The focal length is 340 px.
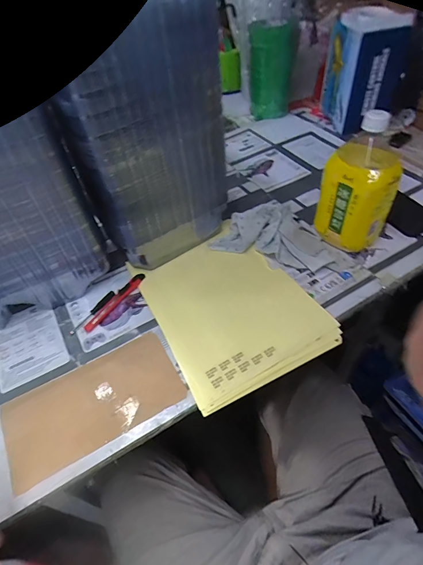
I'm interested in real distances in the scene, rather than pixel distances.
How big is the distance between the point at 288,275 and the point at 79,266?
31.5 cm

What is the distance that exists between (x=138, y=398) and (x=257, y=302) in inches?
8.43

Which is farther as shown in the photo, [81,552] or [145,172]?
[81,552]

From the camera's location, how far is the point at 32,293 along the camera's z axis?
486 mm

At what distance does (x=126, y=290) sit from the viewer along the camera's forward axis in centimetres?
53.3

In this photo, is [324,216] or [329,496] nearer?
[329,496]

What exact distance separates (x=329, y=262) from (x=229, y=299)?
0.560ft

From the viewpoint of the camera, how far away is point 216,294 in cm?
51.7

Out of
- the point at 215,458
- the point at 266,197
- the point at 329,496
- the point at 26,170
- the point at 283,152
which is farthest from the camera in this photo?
the point at 215,458

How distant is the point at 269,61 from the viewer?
80.5 centimetres

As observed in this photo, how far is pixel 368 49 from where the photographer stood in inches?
26.97

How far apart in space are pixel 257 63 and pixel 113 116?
2.056ft

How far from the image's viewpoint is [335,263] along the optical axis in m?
0.54

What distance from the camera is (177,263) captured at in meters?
0.56

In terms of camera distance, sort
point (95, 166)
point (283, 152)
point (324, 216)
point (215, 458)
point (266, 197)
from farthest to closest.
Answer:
1. point (215, 458)
2. point (283, 152)
3. point (266, 197)
4. point (324, 216)
5. point (95, 166)

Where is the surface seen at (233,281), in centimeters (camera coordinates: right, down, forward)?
(3.4, -0.1, 53.2)

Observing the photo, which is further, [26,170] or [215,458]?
[215,458]

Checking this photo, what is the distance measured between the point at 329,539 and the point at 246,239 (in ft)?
1.42

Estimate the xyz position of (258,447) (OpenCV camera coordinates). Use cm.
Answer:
(12.9, 44.8, 91.2)

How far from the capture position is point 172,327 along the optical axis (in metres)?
0.48

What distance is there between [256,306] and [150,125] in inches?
11.04

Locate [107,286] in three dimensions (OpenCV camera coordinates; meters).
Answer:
(-0.168, 0.007, 0.543)

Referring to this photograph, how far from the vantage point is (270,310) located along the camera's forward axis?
487 millimetres
